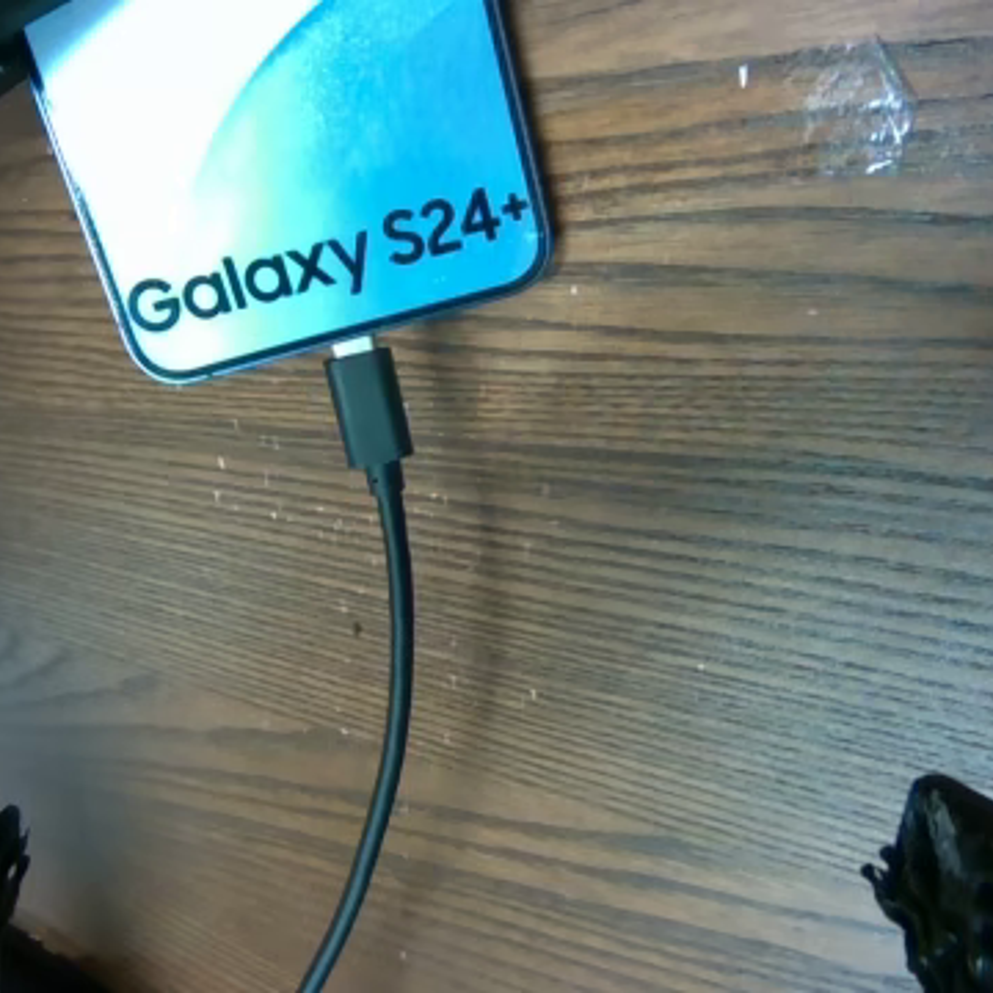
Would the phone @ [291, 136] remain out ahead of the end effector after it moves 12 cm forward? no
